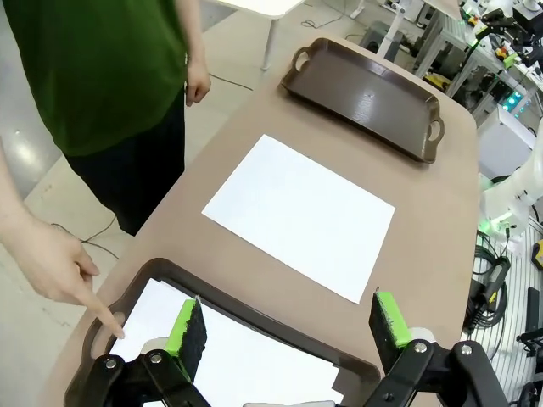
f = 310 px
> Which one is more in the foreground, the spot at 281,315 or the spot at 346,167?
the spot at 281,315
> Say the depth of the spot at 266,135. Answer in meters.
0.586 m
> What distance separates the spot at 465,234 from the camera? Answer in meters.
0.582 m
